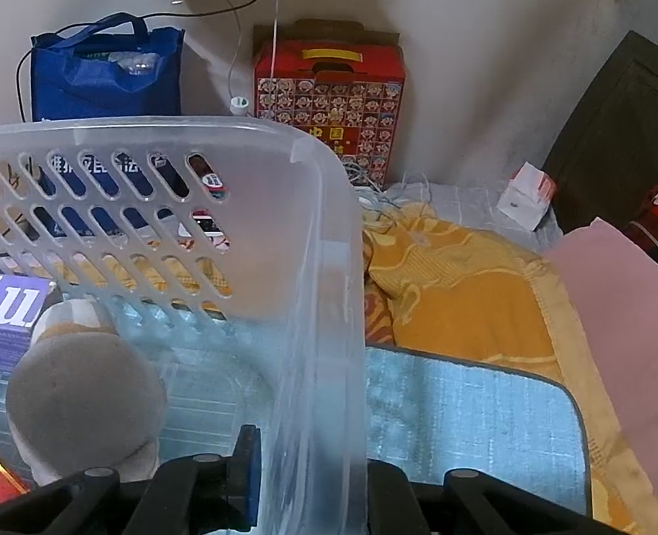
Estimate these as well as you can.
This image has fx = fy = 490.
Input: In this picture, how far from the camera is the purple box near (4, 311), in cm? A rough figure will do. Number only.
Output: 18
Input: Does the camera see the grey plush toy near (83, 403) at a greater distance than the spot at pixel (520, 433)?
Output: No
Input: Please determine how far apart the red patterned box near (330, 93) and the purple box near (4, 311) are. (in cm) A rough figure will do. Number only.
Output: 69
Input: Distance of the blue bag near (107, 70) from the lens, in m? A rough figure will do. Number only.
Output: 0.60
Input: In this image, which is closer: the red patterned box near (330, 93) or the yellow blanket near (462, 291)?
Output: yellow blanket
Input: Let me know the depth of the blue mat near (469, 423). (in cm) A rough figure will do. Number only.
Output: 23
